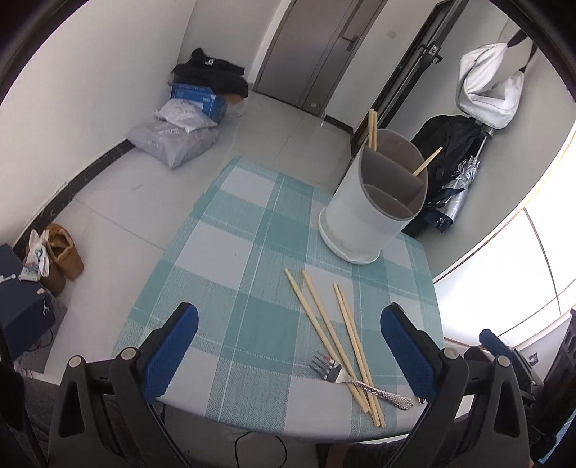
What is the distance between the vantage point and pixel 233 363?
0.596 ft

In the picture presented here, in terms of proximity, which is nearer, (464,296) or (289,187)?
(289,187)

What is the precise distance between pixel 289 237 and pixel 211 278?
0.128 metres

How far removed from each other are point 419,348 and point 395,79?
232.3cm

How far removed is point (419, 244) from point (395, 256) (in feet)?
0.413

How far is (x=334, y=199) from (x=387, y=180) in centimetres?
8.2

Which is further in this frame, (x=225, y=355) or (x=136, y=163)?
(x=136, y=163)

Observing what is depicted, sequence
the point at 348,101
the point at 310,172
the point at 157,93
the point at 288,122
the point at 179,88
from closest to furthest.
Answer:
the point at 157,93 → the point at 179,88 → the point at 310,172 → the point at 288,122 → the point at 348,101

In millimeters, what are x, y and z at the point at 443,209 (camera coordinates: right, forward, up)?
(389, 450, 93)

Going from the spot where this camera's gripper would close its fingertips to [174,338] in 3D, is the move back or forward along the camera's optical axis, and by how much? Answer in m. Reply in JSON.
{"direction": "back", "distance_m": 0.050}

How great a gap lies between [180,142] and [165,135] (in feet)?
0.314

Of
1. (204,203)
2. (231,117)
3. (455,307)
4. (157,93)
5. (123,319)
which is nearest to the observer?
(204,203)

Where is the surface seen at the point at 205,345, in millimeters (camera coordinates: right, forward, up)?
(-76, 182, -92)

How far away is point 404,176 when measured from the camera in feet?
0.886

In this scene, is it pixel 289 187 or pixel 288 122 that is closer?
pixel 289 187

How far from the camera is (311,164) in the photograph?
1.386m

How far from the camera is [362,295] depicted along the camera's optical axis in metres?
0.297

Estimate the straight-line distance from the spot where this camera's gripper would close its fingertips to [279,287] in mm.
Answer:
125

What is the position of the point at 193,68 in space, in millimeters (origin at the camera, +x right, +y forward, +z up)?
(-491, 802, 925)

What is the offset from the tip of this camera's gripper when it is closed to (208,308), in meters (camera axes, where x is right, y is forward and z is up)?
(-0.078, 0.076, -0.027)

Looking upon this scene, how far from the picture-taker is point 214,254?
0.806 ft

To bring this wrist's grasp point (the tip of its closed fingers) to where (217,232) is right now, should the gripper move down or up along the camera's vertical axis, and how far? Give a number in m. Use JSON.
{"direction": "up", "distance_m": 0.053}

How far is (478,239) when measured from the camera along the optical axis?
374mm

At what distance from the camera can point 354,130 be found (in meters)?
2.205

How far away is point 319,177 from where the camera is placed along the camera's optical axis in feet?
4.319

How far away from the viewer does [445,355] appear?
0.198 ft

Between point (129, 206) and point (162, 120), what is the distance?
56.2 cm
